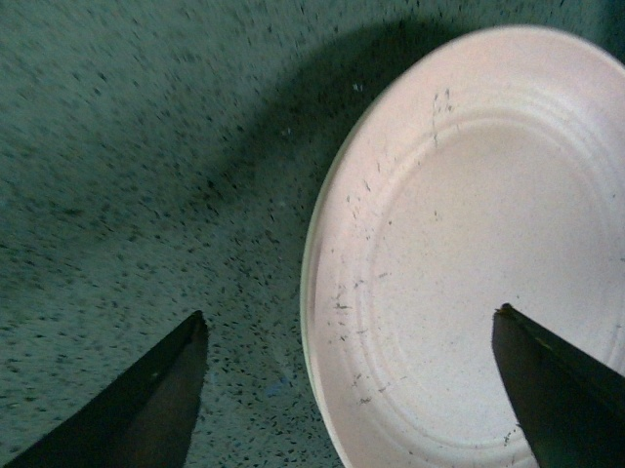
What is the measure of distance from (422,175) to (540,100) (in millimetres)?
76

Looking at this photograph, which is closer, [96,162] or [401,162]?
[96,162]

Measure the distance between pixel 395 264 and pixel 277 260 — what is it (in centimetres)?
5.1

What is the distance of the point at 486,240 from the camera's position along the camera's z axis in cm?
18.9

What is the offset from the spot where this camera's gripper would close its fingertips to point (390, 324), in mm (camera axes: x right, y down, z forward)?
(26, 16, 70)

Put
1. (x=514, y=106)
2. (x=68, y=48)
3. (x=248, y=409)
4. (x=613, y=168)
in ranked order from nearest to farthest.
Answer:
(x=68, y=48) → (x=248, y=409) → (x=514, y=106) → (x=613, y=168)

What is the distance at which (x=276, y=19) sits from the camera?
162 millimetres

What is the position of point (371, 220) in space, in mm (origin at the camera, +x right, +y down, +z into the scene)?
(25, -8, 164)

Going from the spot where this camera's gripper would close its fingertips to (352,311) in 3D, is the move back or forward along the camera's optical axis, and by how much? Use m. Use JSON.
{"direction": "forward", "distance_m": 0.062}

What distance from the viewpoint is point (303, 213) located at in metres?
0.168

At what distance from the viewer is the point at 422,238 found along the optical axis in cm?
17.6

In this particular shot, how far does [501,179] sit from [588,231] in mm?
67

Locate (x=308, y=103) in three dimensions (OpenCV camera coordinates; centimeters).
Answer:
(-0.2, -5.8, 16.7)

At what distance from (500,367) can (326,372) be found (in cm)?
6.7

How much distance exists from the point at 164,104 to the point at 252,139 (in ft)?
0.118

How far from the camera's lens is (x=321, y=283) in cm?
14.6

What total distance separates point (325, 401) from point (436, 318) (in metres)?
0.069

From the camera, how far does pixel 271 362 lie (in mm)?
165

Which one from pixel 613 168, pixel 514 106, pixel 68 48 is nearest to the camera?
pixel 68 48

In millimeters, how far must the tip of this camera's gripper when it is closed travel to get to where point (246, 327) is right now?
72

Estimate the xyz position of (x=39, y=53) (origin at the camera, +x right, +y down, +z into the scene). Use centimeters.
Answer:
(-9.7, -6.6, 13.7)

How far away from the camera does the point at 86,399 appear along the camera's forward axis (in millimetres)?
144

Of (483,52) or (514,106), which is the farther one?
(514,106)

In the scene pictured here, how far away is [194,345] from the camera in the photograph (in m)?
0.094

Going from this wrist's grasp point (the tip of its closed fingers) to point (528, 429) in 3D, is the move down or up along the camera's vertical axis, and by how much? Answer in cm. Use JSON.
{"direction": "down", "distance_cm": 2.2}

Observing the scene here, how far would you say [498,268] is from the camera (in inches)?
7.56

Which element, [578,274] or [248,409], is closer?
[248,409]
